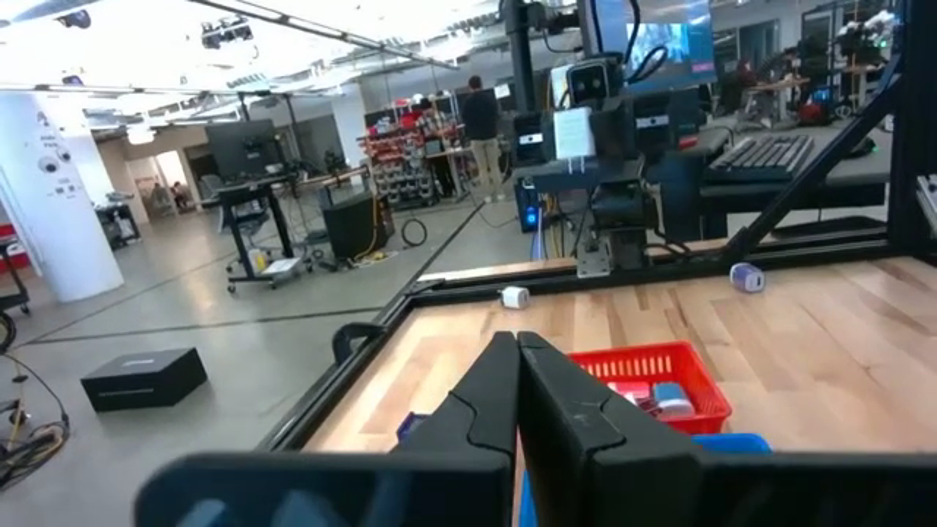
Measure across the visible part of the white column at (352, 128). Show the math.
Actual span: about 81.3 cm
Edge pixels: (344, 86), (359, 161)
Apparent span = sqrt((359 - 344)^2 + (161 - 86)^2) = 76 px
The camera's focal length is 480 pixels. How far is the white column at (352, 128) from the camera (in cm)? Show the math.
Depth = focal length * actual span / apparent span = 480 * 81.3 / 76 = 513.5 cm
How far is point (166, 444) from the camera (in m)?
2.126
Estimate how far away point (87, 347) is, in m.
3.530
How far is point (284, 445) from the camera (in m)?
0.472
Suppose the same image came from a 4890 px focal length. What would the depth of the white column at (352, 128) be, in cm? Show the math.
Depth = focal length * actual span / apparent span = 4890 * 81.3 / 76 = 5231.0 cm
